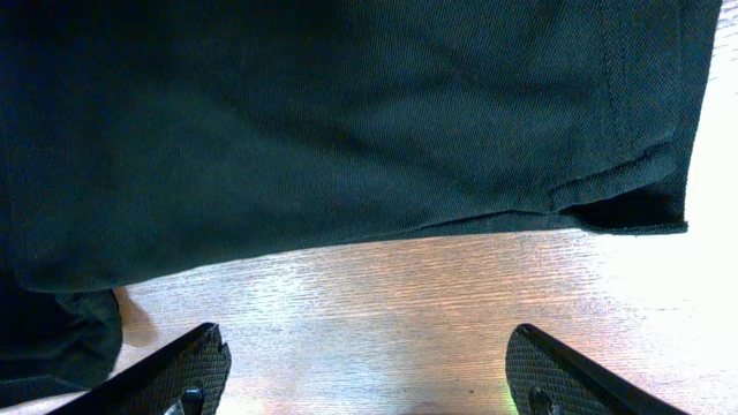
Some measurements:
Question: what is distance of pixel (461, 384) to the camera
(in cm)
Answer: 23.3cm

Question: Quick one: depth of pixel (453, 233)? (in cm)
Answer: 16.8cm

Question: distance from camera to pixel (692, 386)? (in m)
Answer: 0.191m

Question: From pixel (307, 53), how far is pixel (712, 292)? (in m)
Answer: 0.199m

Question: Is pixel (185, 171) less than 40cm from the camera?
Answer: yes

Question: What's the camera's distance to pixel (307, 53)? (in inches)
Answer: 5.7in

